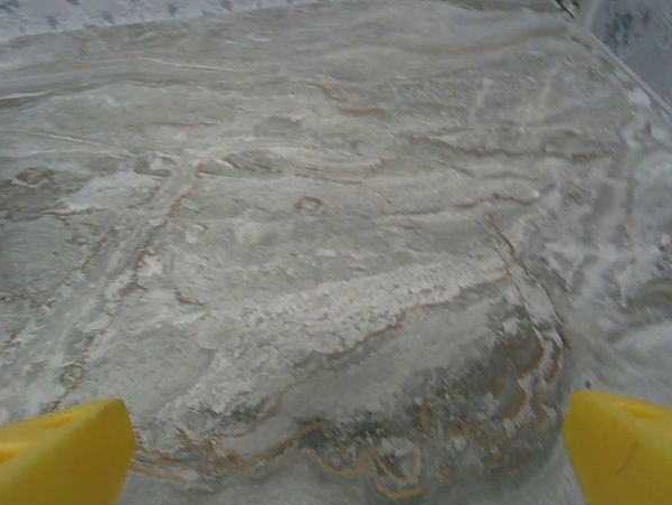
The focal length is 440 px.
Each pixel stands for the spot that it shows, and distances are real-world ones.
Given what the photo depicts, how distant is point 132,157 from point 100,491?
0.773 ft

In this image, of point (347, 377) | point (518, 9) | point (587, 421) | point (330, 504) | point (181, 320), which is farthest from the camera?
point (518, 9)

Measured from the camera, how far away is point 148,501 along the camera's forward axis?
154 mm

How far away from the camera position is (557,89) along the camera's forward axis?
297 millimetres

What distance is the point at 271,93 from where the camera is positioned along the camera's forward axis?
31.5cm

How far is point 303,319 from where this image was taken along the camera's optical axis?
196 millimetres

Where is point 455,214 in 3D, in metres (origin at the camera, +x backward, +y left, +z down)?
(-0.230, -0.063, -0.020)

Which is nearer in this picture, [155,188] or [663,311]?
[663,311]

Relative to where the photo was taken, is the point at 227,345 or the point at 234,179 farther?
the point at 234,179

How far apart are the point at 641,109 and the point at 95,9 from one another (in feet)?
1.553

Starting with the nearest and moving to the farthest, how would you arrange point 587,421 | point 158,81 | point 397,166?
1. point 587,421
2. point 397,166
3. point 158,81

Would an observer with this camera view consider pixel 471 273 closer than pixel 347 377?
No

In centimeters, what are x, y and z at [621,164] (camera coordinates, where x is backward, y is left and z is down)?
(-24.6, -16.4, -5.1)

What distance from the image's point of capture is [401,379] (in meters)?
0.176

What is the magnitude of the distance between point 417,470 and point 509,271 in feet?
0.330

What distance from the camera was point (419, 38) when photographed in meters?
0.352

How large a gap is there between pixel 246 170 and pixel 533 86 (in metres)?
0.206

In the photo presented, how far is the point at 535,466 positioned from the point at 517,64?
281mm

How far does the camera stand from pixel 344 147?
0.271 m

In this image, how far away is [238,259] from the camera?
0.722ft

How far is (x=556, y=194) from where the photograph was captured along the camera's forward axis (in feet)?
0.770

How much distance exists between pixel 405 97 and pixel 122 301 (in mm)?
219

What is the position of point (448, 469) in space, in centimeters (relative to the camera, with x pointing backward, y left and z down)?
(-15.4, -4.0, 7.7)
